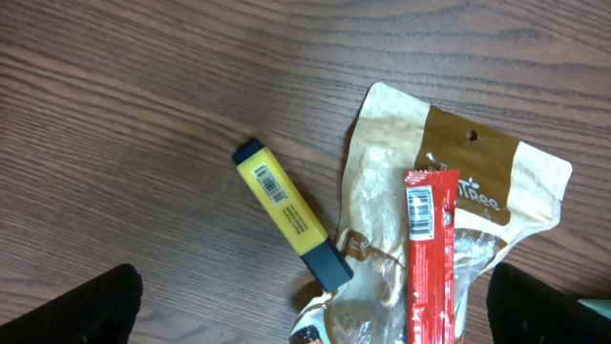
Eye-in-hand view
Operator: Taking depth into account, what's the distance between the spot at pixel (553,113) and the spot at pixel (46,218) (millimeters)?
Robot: My estimate is 373 mm.
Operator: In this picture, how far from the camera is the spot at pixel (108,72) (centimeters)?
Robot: 20.4 cm.
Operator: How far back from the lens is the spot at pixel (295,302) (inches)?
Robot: Approximately 9.5 in.
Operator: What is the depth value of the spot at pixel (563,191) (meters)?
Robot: Close to 0.228 m.
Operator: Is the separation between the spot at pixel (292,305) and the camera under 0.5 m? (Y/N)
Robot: Y
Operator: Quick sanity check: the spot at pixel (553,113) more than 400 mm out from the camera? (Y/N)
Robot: N
